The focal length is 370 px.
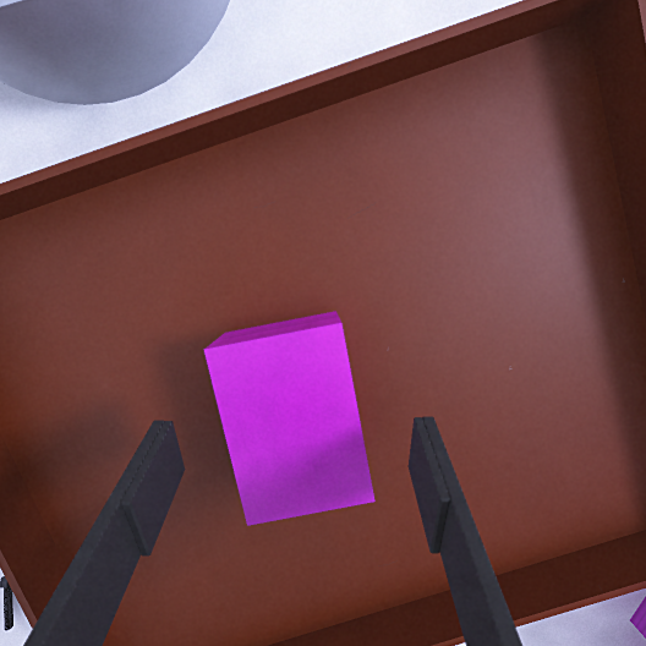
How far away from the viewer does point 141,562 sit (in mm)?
151

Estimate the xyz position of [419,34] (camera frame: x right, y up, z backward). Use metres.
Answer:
(0.033, 0.098, -0.125)

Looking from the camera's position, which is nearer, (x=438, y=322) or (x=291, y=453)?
(x=291, y=453)

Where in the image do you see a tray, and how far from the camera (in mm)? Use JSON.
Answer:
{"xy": [443, 296], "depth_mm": 137}

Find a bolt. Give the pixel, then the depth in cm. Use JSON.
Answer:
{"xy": [7, 605], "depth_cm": 15.3}

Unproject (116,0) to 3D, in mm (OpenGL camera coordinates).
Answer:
(-50, 78, -89)

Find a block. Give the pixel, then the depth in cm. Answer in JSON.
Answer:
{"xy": [290, 417], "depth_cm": 11.5}

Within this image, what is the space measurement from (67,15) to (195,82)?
44 millimetres

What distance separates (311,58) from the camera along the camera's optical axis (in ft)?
0.413

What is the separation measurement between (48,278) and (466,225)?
151 mm

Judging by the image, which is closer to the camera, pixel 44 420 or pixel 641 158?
pixel 641 158

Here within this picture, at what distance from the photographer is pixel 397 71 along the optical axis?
11.7 centimetres

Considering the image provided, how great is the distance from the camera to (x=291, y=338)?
0.364 feet

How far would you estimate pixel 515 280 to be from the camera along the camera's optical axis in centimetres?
13.7

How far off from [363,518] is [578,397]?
9.6cm

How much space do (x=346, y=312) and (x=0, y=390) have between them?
0.132 m

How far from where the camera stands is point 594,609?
164 mm

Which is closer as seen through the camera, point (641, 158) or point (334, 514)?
point (641, 158)

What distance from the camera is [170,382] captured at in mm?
140

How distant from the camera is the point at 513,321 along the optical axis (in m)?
0.139
